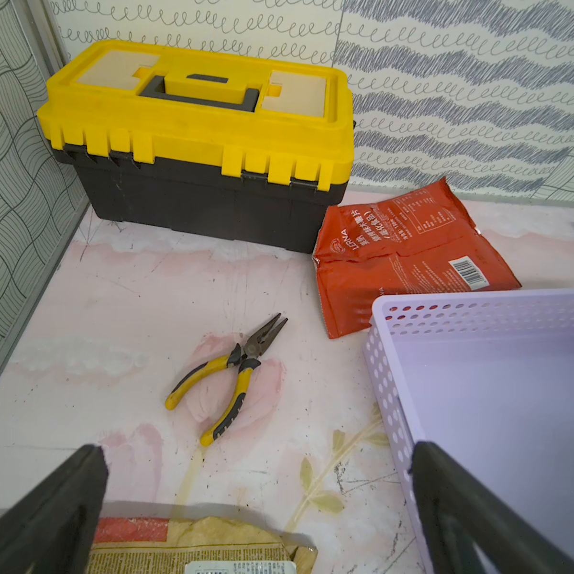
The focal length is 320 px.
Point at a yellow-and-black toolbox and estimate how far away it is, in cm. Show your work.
Location: (204, 142)
Endpoints: (38, 113), (351, 166)
Size in pixels = √((351 - 38)² + (166 - 113)²) = 317 px
True size ≈ 34.6 cm
Distance from the camera = focal length × true size / size in pixels = 320 × 34.6 / 317 = 34.9 cm
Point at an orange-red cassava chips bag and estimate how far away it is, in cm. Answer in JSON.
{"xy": [405, 244], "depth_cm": 46.6}
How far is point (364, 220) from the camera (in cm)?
48.7
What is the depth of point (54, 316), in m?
0.388
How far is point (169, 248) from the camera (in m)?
0.460
